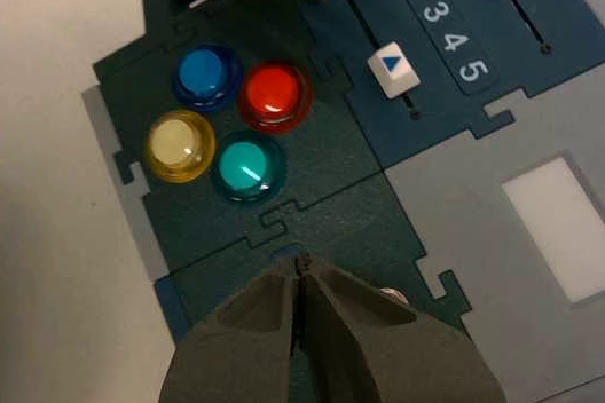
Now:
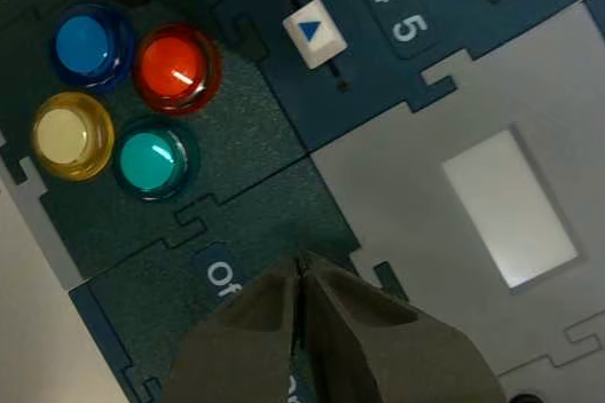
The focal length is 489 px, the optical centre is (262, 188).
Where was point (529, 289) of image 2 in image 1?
[590, 305]
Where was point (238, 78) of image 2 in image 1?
[326, 104]
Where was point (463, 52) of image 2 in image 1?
[520, 91]
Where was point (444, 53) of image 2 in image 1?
[503, 91]
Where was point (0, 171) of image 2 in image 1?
[112, 172]
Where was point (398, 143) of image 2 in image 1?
[462, 164]
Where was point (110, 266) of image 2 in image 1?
[195, 260]
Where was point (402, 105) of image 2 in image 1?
[466, 132]
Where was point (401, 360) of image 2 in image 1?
on the gripper
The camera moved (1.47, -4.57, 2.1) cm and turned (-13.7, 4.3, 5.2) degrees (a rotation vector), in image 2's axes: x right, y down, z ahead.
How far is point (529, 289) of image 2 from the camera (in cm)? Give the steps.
Same point in image 1: (590, 305)
Lens distortion: small
Corrected for the turn = (590, 305) rotated by (13.7, -4.3, -5.2) degrees = (537, 157)
Disparity in y = 157 − 289 = -132 px
Pixels from centre = 157 − 188 = -31 px
Depth = (focal length × move down − pixels from centre × move ahead) / disparity = (489 × (-4.57) − (-31) × 2.1) / (-132) = (-2234.73 − (-65.1)) / (-132) = -2169.63 / (-132) = 16.4 cm
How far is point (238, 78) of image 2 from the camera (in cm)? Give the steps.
Same point in image 1: (326, 104)
Lens distortion: small
Corrected for the turn = (326, 104) rotated by (13.7, -4.3, -5.2) degrees = (278, -27)
Disparity in y = -27 − 78 = -105 px
Pixels from centre = -27 − 188 = -215 px
Depth = (focal length × move down − pixels from centre × move ahead) / disparity = (489 × (-4.57) − (-215) × 2.1) / (-105) = (-2234.73 − (-451.5)) / (-105) = -1783.23 / (-105) = 17.0 cm
